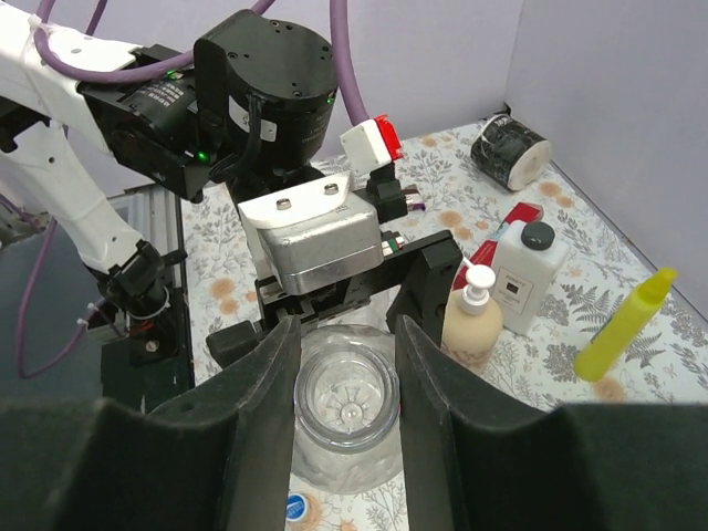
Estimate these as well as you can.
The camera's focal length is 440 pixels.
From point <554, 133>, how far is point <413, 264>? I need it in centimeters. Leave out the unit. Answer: 75.8
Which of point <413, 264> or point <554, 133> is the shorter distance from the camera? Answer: point <413, 264>
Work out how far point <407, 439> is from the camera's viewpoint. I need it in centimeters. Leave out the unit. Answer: 11.1
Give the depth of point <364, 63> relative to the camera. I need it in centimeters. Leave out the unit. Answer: 81.5
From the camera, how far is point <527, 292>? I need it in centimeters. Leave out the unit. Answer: 54.4
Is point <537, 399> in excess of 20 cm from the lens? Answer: Yes
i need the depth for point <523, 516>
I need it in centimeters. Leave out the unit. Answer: 4.5
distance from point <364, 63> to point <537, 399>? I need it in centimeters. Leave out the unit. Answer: 65.1
